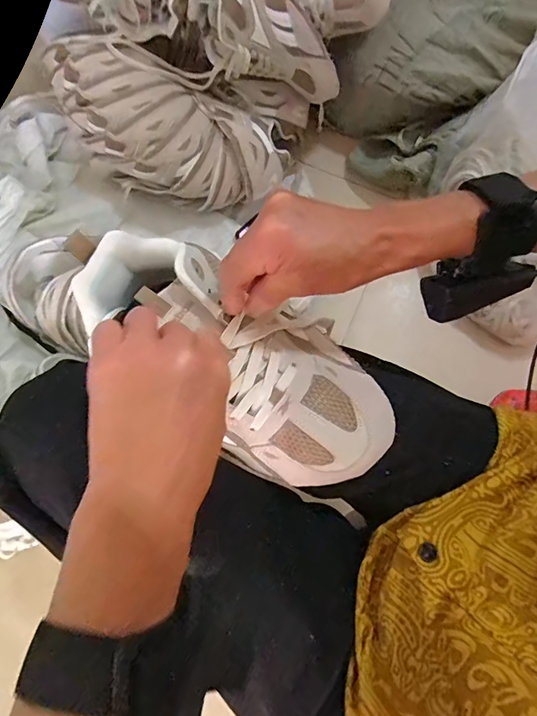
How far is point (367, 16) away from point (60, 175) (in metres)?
0.578

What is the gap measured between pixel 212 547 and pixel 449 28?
80.8 centimetres

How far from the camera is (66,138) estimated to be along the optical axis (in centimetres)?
76.4

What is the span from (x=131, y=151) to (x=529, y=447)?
0.647 meters

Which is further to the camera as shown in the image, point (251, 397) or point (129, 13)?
point (129, 13)

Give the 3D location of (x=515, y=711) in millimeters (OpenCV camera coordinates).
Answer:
(105, 150, 178)

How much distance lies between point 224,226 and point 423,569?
0.616 metres

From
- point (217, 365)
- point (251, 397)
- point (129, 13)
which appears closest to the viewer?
point (217, 365)

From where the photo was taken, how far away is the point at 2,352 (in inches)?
25.98

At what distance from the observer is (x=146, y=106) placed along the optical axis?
61.8cm

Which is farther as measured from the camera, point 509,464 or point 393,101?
point 393,101

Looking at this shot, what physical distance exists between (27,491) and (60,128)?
71.9 centimetres

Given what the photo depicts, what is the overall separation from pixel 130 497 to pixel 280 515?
233 mm

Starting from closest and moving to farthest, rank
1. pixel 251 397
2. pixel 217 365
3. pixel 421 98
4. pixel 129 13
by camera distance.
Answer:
pixel 217 365 < pixel 251 397 < pixel 129 13 < pixel 421 98

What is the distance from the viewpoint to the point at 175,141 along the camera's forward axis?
2.070ft

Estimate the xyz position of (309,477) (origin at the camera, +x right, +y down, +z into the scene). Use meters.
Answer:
(0.030, 0.087, 0.307)

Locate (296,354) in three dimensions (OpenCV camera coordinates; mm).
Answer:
(21, -3, 303)

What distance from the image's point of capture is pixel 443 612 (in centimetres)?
25.0

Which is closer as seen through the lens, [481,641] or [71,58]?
[481,641]

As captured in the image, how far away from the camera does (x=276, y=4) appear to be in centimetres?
55.9

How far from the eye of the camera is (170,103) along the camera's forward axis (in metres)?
0.632

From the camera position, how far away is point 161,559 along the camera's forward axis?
17.0 centimetres

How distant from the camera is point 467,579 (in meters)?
0.269
